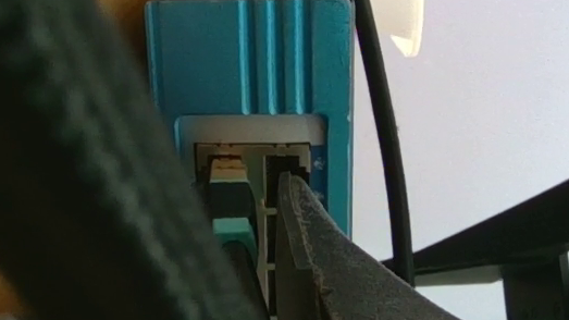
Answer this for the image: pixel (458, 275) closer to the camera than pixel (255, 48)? No
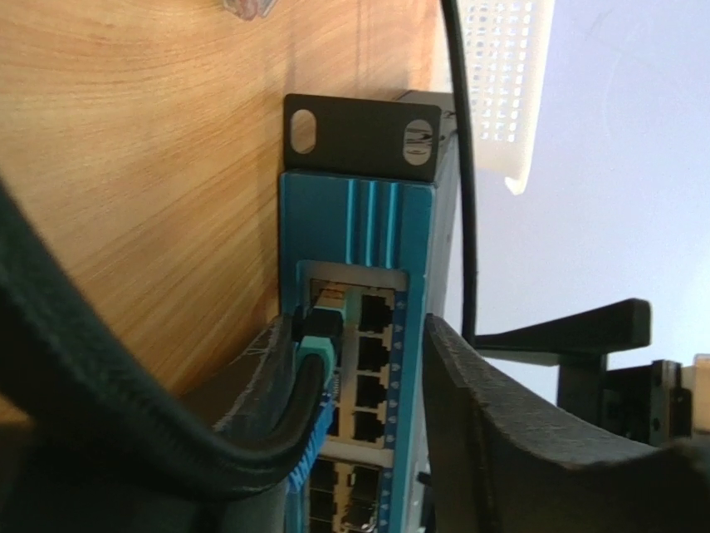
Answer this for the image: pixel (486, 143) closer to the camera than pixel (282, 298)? No
